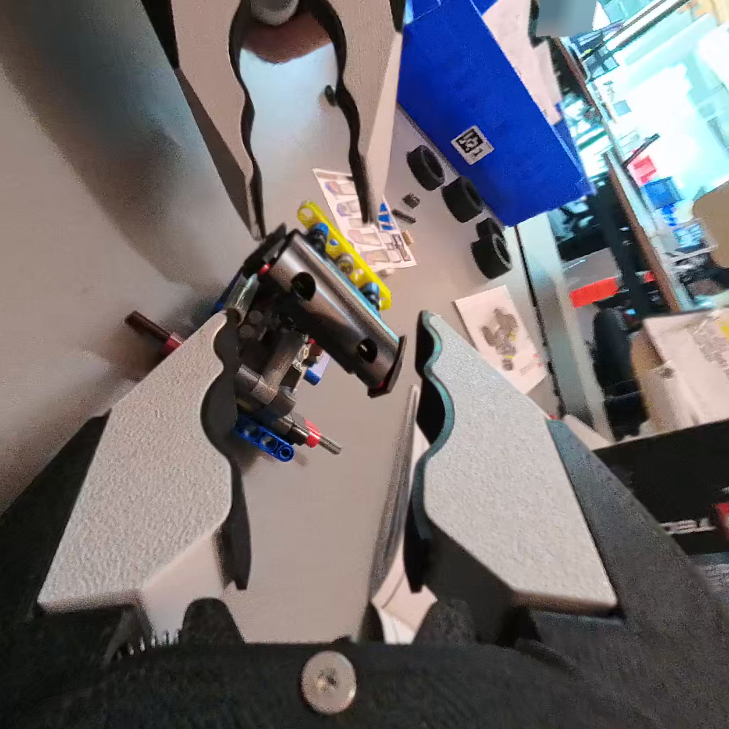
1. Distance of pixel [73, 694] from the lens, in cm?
4.7cm
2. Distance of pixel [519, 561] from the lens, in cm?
6.8cm
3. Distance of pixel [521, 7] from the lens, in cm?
59.1cm
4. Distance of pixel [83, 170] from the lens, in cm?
17.7cm
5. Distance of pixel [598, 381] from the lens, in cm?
235.3cm
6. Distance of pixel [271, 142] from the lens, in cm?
28.5cm
